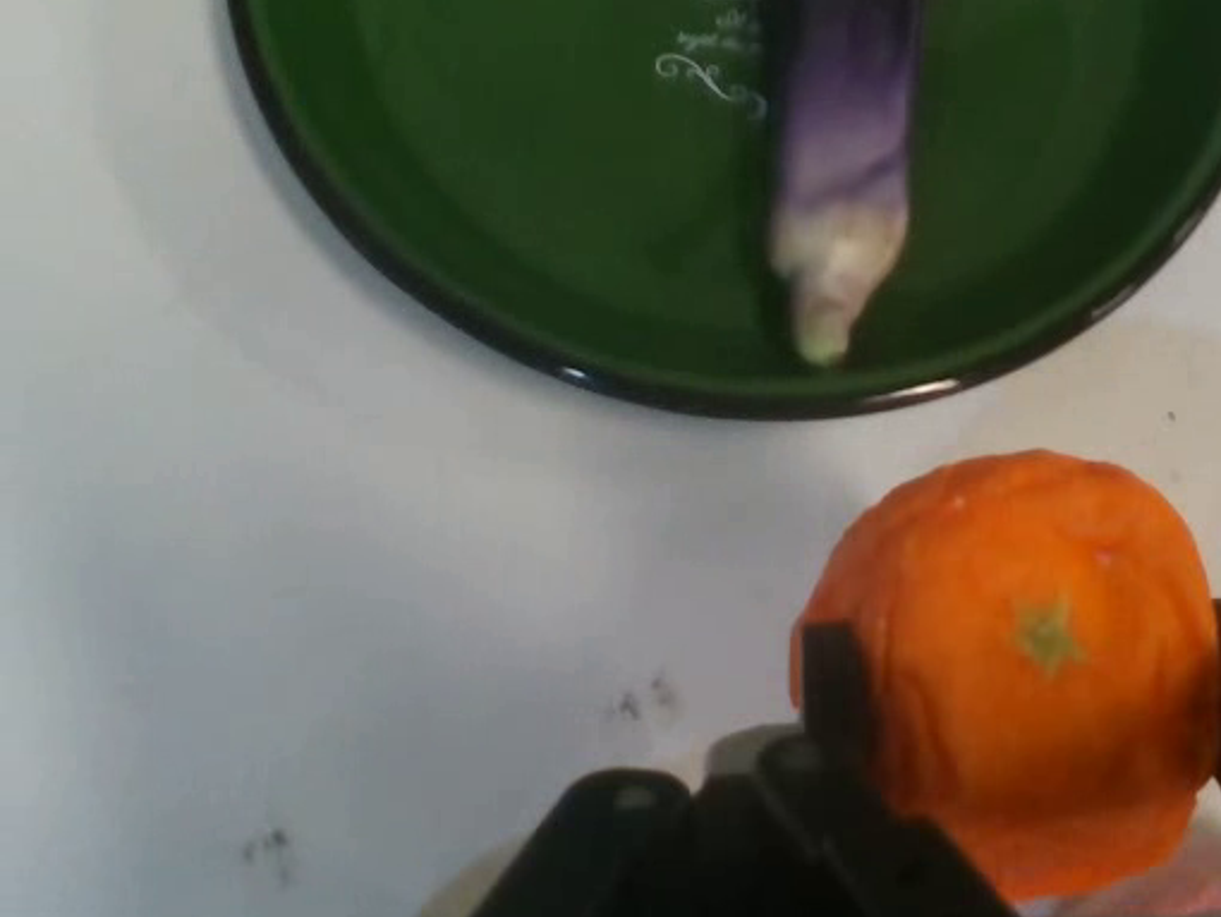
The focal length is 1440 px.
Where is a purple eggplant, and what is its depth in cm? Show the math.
Pixel: (843, 87)
Endpoints: (777, 114), (911, 120)
Span in the image = sqrt((911 - 777)**2 + (120 - 114)**2) = 134 px
True span ~ 2.8 cm
Depth = focal length * true span / span in the image = 1440 * 2.8 / 134 = 30.1 cm
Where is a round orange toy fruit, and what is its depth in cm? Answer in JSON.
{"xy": [1035, 664], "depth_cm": 16.5}
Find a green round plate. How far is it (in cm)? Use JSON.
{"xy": [458, 111], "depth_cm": 31.9}
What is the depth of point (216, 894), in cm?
27.2
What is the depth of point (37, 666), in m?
0.281
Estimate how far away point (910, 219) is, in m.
0.316
